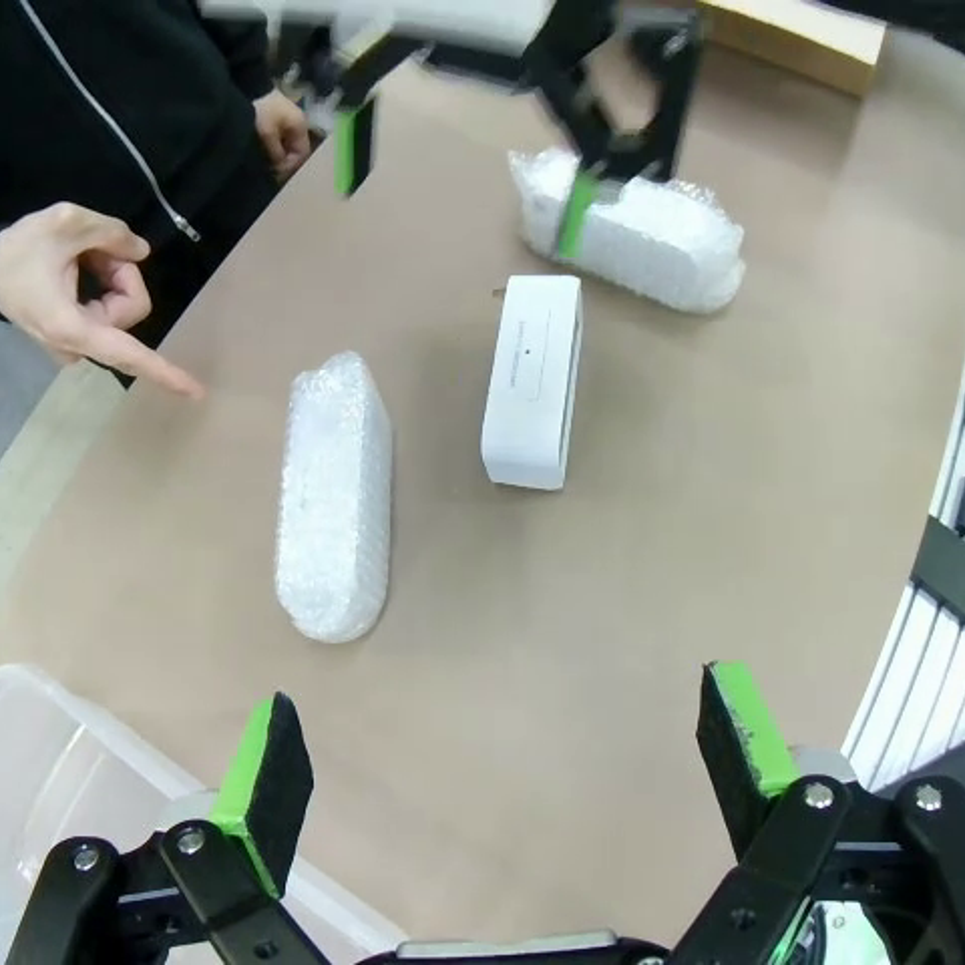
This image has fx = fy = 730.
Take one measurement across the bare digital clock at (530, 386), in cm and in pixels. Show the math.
Physical size: about 13.9 cm
Opposite edges: (520, 486), (542, 276)
Size in the image = sqrt((542 - 520)^2 + (486 - 276)^2) = 211 px
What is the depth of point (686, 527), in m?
0.466
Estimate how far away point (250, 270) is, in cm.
58.6
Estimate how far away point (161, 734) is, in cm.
46.2
